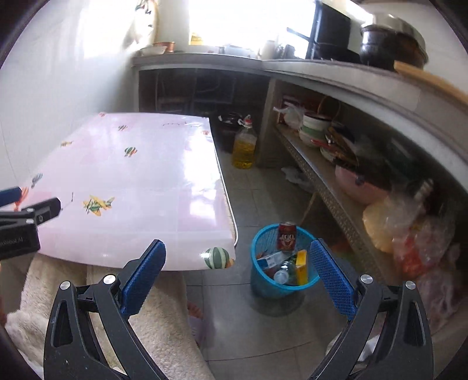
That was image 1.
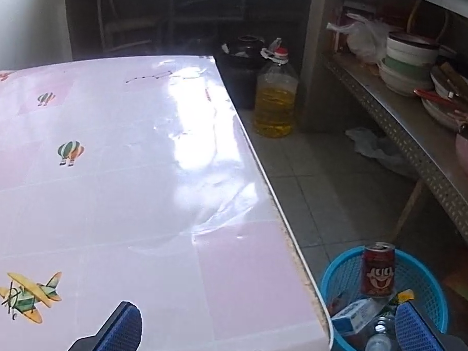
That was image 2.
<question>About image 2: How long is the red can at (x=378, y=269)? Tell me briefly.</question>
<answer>Best guess, 0.099 m.</answer>
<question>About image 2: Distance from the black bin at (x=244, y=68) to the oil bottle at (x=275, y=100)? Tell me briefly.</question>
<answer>About 0.202 m apart.</answer>
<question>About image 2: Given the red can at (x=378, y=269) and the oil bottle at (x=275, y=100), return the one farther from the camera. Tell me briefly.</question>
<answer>Looks like the oil bottle.</answer>
